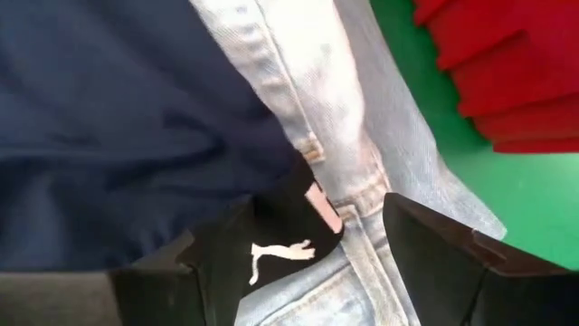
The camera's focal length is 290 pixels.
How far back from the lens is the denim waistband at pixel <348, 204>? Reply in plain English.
The depth of the denim waistband at pixel <348, 204> is 14.0 centimeters.
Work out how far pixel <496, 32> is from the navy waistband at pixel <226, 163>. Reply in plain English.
From pixel <496, 32> to the navy waistband at pixel <226, 163> it is 13.7 centimeters.
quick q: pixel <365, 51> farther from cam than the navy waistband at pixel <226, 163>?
Yes.
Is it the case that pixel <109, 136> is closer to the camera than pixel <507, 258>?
No.
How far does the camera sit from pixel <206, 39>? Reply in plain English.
The distance between the lens and pixel <206, 39> is 12.6 centimeters.
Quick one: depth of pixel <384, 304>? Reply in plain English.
Pixel <384, 304> is at a depth of 13.2 centimeters.
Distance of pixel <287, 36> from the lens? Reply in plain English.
The estimated depth of pixel <287, 36> from the camera is 12.4 centimeters.
